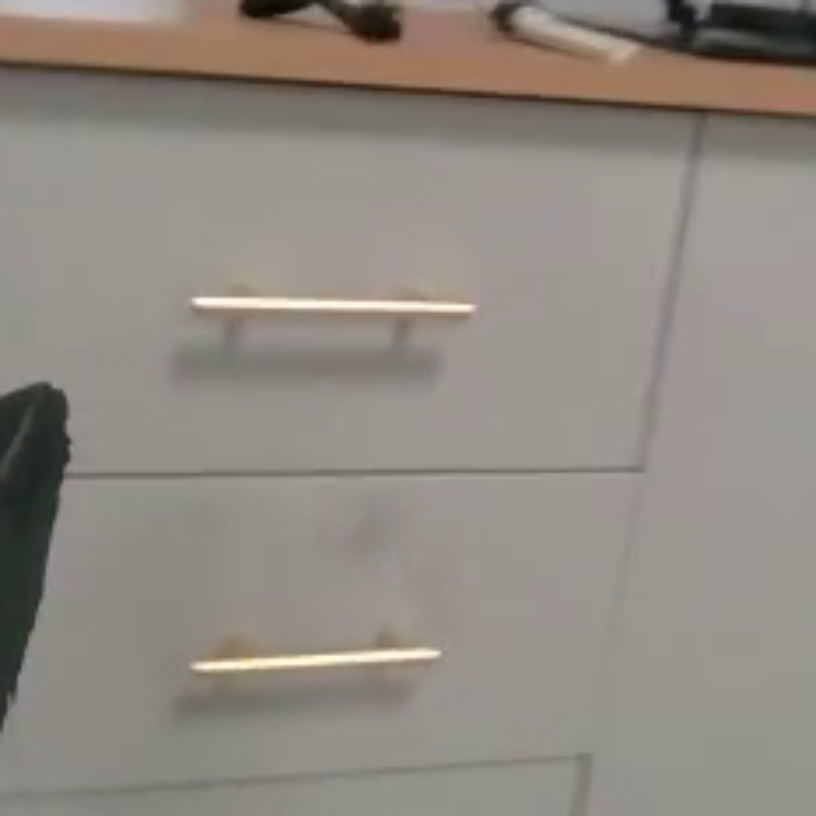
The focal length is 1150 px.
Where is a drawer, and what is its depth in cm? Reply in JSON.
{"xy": [141, 194], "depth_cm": 58.4}
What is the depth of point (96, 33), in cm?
53.2
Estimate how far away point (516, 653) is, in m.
0.777
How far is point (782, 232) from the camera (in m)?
0.684
